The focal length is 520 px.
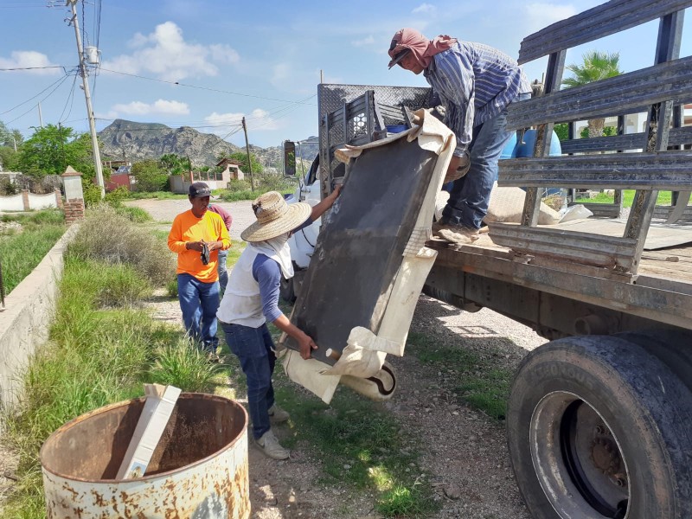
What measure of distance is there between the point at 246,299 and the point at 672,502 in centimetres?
244

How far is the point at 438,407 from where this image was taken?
407 cm

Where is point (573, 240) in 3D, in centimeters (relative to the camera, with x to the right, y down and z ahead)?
(100, -8, 228)

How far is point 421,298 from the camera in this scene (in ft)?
22.8

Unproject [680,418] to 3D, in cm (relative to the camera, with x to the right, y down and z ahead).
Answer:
(119, 57, 186)

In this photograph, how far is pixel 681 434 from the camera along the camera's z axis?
1829 mm

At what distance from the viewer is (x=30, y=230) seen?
13648 millimetres

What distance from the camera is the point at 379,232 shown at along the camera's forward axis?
9.57ft

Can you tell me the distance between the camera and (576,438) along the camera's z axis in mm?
2492

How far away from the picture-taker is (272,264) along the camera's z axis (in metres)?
3.16

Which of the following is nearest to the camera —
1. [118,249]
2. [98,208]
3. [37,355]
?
[37,355]

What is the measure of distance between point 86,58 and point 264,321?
30.4m

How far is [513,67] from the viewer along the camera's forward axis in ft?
11.5

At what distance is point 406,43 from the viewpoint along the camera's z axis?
3.21m

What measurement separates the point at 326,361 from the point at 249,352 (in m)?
0.79

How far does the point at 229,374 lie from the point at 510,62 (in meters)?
3.47

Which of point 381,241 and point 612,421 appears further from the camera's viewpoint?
point 381,241

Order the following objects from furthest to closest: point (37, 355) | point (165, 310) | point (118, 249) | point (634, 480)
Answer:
point (118, 249) → point (165, 310) → point (37, 355) → point (634, 480)

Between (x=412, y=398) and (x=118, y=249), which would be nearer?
(x=412, y=398)

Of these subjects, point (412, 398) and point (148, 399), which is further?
point (412, 398)

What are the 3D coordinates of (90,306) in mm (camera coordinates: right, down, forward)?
(-3036, 560, 6176)

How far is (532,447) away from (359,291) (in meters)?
1.15

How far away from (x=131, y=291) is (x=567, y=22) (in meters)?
6.52
